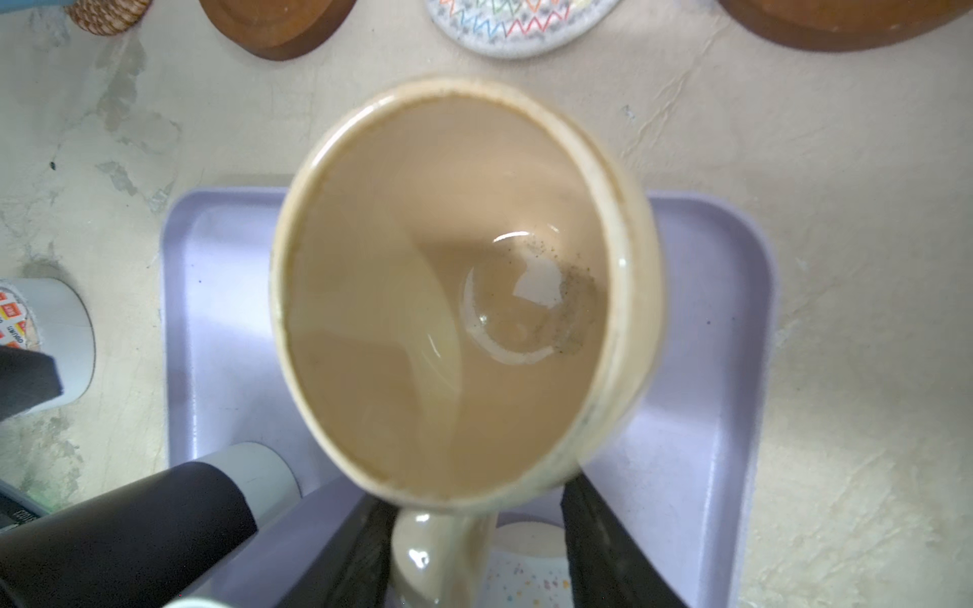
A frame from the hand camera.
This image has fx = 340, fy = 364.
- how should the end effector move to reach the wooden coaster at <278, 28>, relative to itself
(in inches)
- left: 4.2 inches; up: 5.0 inches; forward: 6.1 inches
